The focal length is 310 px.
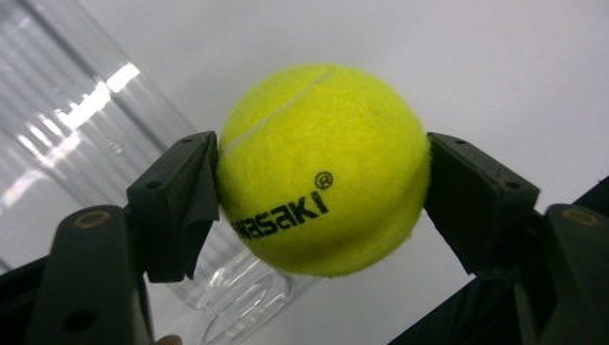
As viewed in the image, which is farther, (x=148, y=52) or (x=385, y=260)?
(x=385, y=260)

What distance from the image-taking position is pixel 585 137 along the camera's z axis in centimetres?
22.8

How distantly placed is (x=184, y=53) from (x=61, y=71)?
0.079 metres

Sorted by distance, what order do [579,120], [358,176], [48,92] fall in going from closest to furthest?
[358,176]
[48,92]
[579,120]

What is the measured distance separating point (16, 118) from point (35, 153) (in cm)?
2.4

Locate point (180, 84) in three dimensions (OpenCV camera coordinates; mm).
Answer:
(-82, -58, 204)

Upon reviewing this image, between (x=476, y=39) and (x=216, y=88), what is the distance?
0.179 meters

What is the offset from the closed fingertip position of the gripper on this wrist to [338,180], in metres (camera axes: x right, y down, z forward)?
(0.002, 0.006, -0.041)

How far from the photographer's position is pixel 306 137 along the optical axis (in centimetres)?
6.8

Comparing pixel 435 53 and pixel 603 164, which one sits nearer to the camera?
pixel 435 53

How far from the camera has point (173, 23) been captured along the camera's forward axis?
197 mm

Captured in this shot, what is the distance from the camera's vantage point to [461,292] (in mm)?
244

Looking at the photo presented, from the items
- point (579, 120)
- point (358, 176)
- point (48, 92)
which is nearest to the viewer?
point (358, 176)

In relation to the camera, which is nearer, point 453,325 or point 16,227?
point 16,227

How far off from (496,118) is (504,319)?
16.1cm

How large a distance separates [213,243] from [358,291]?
11.5 cm

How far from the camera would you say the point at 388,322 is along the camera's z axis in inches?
9.63

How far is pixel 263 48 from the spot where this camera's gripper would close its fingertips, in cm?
12.7

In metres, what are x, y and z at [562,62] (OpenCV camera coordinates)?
(0.181, -0.078, 0.217)

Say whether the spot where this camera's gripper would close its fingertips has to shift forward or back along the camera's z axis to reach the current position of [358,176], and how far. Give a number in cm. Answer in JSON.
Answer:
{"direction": "back", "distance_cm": 4.1}

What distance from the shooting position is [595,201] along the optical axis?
0.234m

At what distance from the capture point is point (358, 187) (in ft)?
0.222

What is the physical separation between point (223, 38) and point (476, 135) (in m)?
0.187

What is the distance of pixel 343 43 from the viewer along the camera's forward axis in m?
0.206

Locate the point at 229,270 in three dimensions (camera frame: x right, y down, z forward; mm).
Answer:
(-56, 72, 228)

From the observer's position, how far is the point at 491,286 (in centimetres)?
24.4

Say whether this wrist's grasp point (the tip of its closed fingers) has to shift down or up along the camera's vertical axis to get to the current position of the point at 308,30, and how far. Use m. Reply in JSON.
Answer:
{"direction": "up", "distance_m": 0.088}
